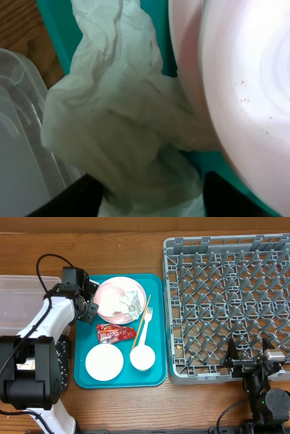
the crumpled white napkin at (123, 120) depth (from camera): 9cm
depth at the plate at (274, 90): 9cm
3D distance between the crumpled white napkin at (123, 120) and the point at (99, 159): 2cm
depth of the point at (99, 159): 9cm
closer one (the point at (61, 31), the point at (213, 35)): the point at (213, 35)
